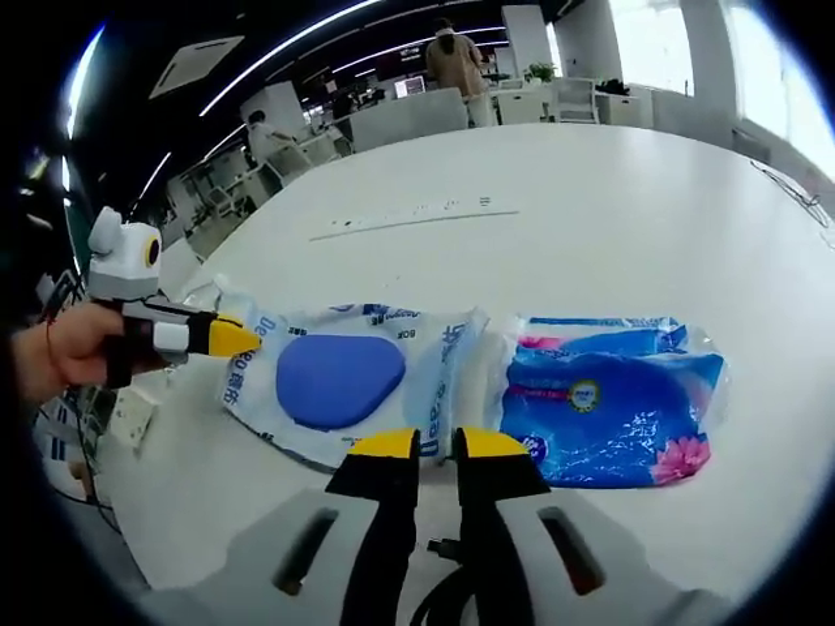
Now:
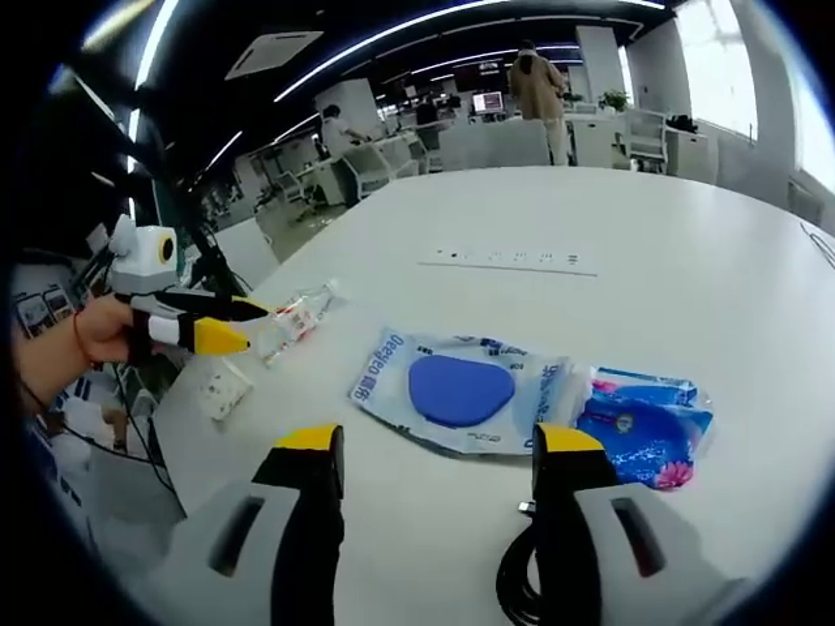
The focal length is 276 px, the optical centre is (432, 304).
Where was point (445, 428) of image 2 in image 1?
[317, 432]
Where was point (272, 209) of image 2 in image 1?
[206, 228]
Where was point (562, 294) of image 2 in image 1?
[472, 237]
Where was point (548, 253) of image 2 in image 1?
[455, 200]
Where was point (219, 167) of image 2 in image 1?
[153, 193]
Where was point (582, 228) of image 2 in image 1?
[498, 172]
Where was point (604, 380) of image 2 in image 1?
[541, 335]
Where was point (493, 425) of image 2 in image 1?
[376, 423]
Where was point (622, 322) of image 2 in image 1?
[558, 257]
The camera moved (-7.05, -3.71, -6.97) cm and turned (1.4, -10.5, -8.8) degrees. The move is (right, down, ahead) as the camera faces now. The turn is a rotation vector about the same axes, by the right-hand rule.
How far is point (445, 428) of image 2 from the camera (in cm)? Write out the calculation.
Match in image 1: (317, 432)
Lens distortion: too large to triangulate
Depth ≈ 23.5 cm
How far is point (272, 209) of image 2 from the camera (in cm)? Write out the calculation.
Match in image 1: (206, 228)
Lens distortion: too large to triangulate
Depth ≈ 429.4 cm
